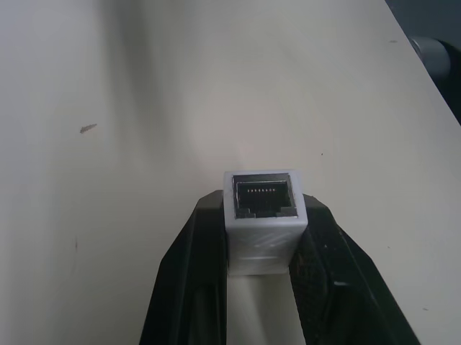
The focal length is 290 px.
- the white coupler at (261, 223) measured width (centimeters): 2.1
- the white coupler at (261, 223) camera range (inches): 2.7
